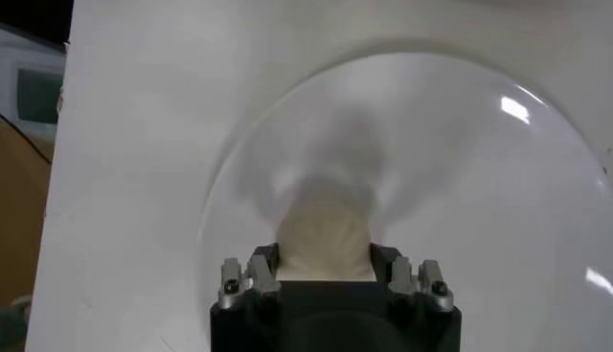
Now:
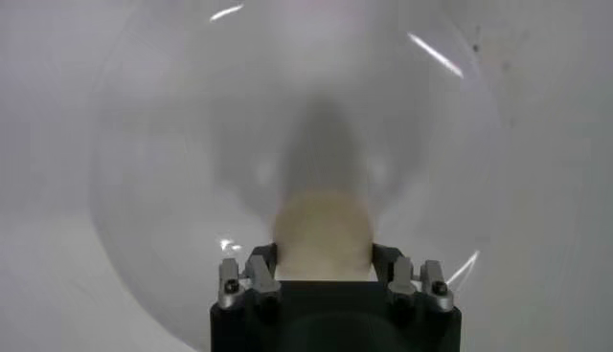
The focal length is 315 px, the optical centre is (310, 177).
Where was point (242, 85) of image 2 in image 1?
[353, 178]
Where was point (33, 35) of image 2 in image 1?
[171, 102]
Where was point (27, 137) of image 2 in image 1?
[146, 192]
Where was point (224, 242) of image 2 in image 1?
hidden
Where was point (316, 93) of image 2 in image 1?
[423, 196]
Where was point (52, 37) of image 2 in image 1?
[186, 105]
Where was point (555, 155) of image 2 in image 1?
out of view
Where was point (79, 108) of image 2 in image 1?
[197, 173]
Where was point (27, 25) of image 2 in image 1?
[168, 92]
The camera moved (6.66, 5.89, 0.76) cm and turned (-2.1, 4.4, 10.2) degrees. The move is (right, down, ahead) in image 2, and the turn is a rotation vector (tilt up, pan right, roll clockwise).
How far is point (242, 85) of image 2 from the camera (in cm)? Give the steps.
In image 1: (353, 178)
Lens distortion: small
Without the rotation = (353, 178) rotated by (2.1, -4.4, -10.2) degrees = (327, 161)
Disparity in x = 327 − 242 = 85 px
Pixels from centre = 327 − 310 = 17 px
Depth = (focal length × move right − pixels from centre × move ahead) / disparity = (315 × 6.66 − 17 × 0.76) / 85 = (2097.9 − 12.92) / 85 = 2084.98 / 85 = 24.5 cm
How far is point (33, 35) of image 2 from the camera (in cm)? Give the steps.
In image 1: (171, 102)
Lens distortion: small
Without the rotation = (171, 102) rotated by (2.1, -4.4, -10.2) degrees = (127, 116)
Disparity in x = 127 − 33 = 94 px
Pixels from centre = 127 − 310 = -183 px
Depth = (focal length × move right − pixels from centre × move ahead) / disparity = (315 × 6.66 − (-183) × 0.76) / 94 = (2097.9 − (-139.08)) / 94 = 2236.98 / 94 = 23.8 cm
